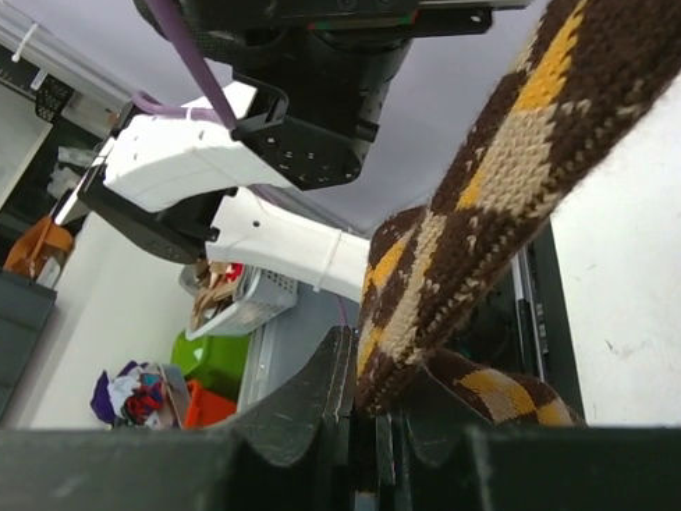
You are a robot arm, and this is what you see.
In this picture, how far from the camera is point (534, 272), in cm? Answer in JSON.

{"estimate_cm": 61.2}

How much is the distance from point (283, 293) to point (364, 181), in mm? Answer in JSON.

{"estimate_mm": 261}

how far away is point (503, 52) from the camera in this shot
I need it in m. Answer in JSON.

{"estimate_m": 0.641}

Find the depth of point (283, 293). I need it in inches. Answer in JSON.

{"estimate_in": 38.1}

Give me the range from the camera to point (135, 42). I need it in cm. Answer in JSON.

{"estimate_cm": 67.6}

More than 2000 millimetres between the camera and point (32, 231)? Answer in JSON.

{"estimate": true}

